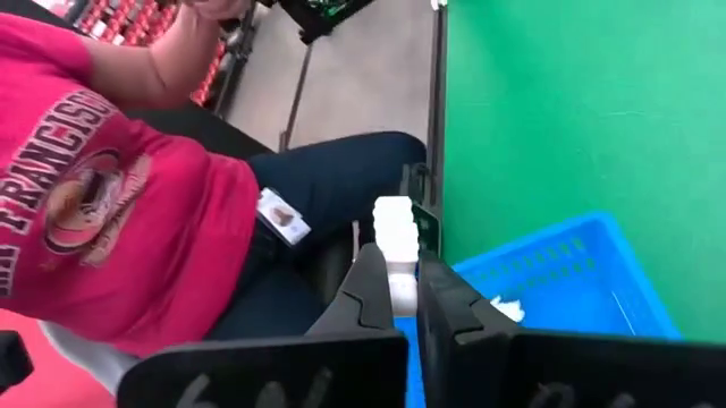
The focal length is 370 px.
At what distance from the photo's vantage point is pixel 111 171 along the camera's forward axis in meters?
0.502

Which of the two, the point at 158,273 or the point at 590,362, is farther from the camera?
the point at 158,273

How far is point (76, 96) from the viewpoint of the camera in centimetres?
50.0

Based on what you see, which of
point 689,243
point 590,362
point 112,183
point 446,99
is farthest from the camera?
point 112,183

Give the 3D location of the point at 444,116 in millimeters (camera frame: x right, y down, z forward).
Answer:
(78, -88, 363)

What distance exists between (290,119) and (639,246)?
221.5cm

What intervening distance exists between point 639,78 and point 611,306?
0.161m

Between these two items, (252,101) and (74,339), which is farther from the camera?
(252,101)

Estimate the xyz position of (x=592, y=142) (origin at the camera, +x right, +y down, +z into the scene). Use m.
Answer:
(0.160, -0.044, 0.258)

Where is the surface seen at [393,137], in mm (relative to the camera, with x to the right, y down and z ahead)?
(51, -121, 662)

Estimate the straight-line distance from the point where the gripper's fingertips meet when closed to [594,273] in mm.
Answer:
164

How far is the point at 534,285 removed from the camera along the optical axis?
228 millimetres

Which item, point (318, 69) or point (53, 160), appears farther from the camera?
point (318, 69)

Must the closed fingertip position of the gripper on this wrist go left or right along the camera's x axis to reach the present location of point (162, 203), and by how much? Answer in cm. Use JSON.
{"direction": "left", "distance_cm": 29.5}

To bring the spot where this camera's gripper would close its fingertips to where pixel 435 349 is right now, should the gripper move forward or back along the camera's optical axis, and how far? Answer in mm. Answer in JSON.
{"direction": "back", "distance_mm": 35}

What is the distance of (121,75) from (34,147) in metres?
0.190

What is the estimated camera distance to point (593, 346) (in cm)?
3.6

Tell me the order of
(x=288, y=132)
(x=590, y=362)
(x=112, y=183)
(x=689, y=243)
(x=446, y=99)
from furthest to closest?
(x=288, y=132) > (x=112, y=183) > (x=446, y=99) > (x=689, y=243) > (x=590, y=362)

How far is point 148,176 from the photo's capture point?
0.524 m

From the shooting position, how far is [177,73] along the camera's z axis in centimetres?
60.5

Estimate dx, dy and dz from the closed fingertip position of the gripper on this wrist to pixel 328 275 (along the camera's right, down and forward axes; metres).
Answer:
(-0.072, 0.102, 0.522)

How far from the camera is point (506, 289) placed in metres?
0.233

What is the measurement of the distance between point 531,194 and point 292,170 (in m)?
0.470

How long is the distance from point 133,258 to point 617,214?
54.2cm

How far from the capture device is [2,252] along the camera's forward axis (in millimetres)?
421

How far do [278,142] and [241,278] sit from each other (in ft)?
5.768

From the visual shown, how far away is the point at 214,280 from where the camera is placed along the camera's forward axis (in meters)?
0.542
